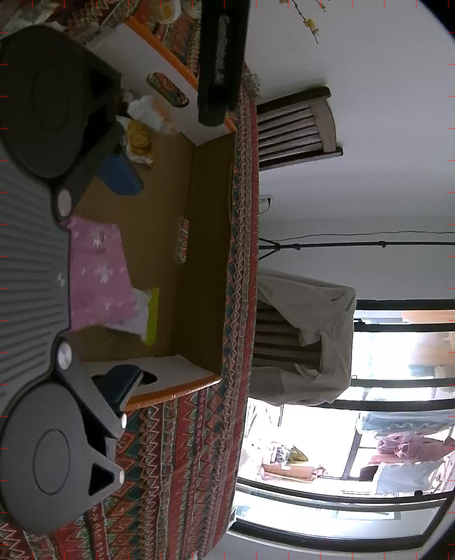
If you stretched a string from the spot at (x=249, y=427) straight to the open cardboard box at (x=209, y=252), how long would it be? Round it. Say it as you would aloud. two hundred eighty-six centimetres
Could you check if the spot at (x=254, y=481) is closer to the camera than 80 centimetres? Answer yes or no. no
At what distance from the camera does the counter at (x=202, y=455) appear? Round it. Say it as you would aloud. thirty-seven centimetres
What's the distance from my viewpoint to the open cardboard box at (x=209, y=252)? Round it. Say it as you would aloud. thirty-one centimetres
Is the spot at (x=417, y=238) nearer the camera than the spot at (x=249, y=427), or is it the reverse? the spot at (x=417, y=238)
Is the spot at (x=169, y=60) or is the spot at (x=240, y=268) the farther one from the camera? the spot at (x=240, y=268)
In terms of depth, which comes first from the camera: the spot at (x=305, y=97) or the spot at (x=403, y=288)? the spot at (x=305, y=97)
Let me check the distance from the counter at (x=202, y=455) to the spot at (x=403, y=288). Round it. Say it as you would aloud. one hundred seventy centimetres
